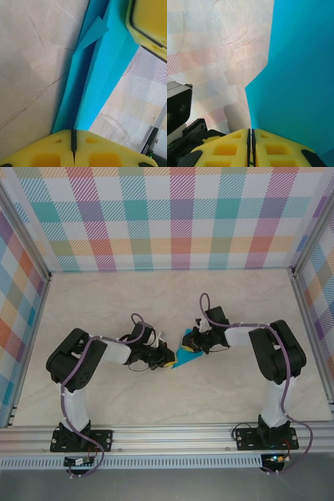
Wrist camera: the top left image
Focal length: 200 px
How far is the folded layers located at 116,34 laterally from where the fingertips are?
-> 19 millimeters to the right
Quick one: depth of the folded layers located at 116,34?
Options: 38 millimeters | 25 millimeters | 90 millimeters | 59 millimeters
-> 90 millimeters
